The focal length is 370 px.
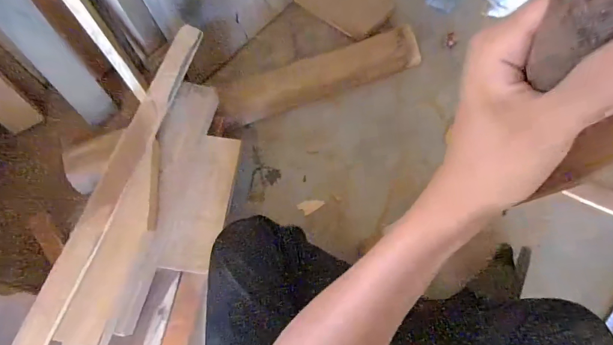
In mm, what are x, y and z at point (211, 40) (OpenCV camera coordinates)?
(-221, -308, 862)

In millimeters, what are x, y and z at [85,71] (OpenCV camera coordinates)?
(-478, -217, 798)

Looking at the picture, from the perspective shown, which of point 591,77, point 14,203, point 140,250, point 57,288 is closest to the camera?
point 591,77

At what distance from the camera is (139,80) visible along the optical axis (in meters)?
0.824

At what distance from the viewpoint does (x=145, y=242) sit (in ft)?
2.029

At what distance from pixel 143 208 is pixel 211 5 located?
0.499 meters

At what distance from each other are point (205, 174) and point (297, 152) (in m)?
0.221

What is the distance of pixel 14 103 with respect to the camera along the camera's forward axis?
2.762 ft

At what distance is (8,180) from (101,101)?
251mm

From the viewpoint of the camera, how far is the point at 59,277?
0.543 meters

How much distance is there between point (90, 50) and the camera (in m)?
0.799

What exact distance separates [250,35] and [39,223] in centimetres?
63.4

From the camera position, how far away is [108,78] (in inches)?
33.46

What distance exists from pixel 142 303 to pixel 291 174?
37.6 centimetres

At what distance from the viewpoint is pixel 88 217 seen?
572 mm

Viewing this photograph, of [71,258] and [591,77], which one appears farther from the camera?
[71,258]

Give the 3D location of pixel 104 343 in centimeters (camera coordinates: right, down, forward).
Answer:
(-30.7, 26.1, 56.4)

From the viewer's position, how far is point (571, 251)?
716 millimetres

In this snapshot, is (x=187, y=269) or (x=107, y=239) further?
(x=187, y=269)

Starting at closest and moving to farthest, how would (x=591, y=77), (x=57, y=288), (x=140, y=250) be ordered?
1. (x=591, y=77)
2. (x=57, y=288)
3. (x=140, y=250)

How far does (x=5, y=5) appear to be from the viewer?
659mm

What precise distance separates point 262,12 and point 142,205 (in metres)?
0.561

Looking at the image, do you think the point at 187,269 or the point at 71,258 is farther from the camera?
the point at 187,269
